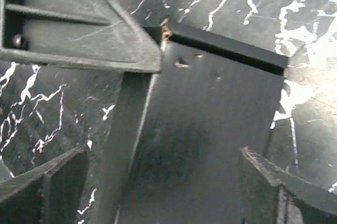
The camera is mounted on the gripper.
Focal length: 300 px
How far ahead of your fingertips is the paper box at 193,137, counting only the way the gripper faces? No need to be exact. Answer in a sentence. The fingertips would draw level with the paper box at 193,137 after a forward move of 2 cm.
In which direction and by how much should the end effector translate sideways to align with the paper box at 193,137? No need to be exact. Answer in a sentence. In the left-right direction, the paper box at 193,137 is displaced from the claw by 2 cm to the right.
